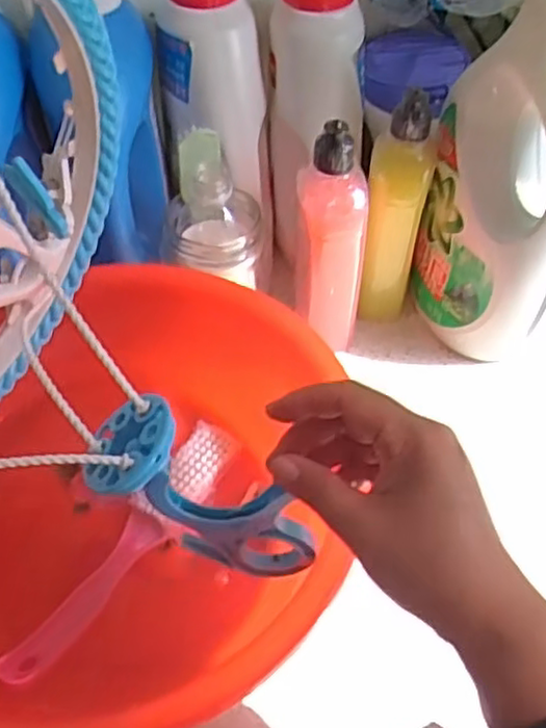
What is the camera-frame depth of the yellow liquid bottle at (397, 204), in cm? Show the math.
Edge pixels: (414, 88), (381, 321)
Real size across the line of sight ≈ 20.3 cm
Size in the image = √((414 - 381)² + (321 - 88)²) = 235 px
Focal length ≈ 730 px
Distance = focal length × real size / size in the image = 730 × 20.3 / 235 = 63.1 cm
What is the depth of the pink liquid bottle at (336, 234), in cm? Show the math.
Edge pixels: (337, 118), (332, 349)
Real size across the line of sight ≈ 19.2 cm
Size in the image = √((337 - 332)² + (349 - 118)²) = 231 px
Distance = focal length × real size / size in the image = 730 × 19.2 / 231 = 60.7 cm
